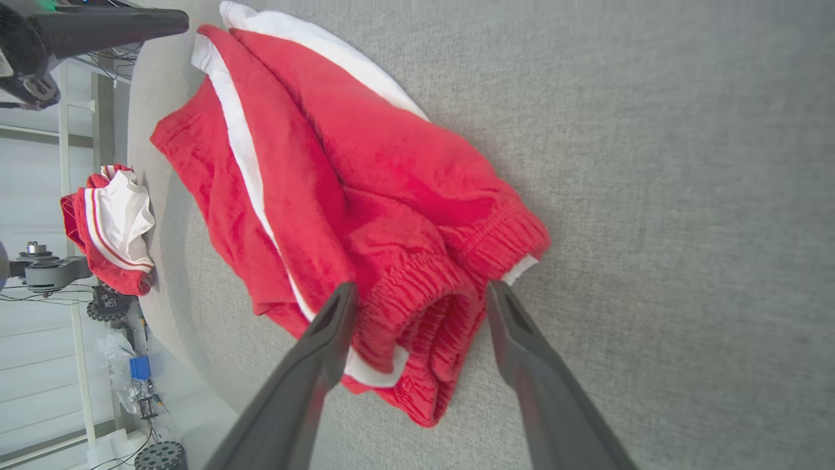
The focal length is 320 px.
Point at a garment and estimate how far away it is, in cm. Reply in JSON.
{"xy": [383, 211], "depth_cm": 13.9}
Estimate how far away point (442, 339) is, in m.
0.123
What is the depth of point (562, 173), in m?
0.120
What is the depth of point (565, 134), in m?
0.120
